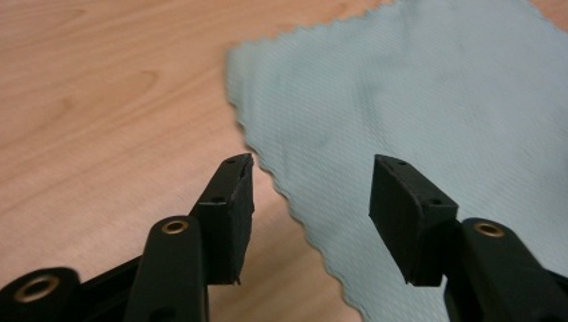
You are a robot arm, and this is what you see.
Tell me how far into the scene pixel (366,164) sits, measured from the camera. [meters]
0.145 metres

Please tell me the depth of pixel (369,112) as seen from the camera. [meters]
0.160 metres

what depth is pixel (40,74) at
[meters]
0.147 metres

